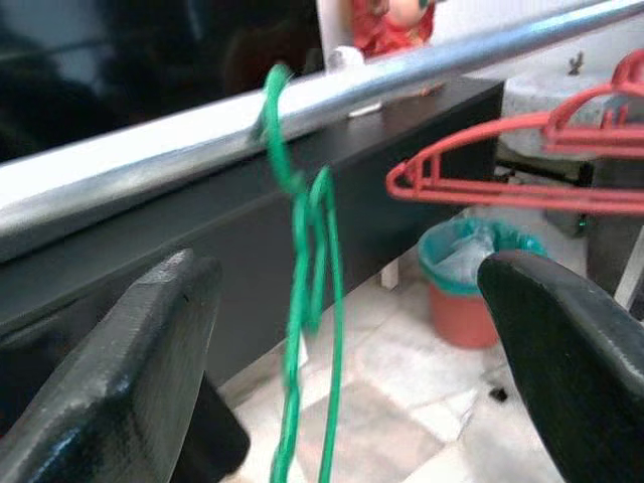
Input: Tell me if the spot at <86, 172> is nearer to the camera than 8.3 centimetres. Return a boolean.
Output: False
Input: Calculate the distance from the spot at <184, 288> to the spot at <476, 66>.
Output: About 19.6 centimetres
Input: From where the camera stands, is the spot at <184, 288> or the spot at <505, 428> closer?
Output: The spot at <184, 288>
Input: Depth of the spot at <607, 90> from the viewer?
Output: About 31.9 centimetres
Input: The spot at <476, 66> and the spot at <389, 452>: which of them is farther from the lens?
Output: The spot at <389, 452>
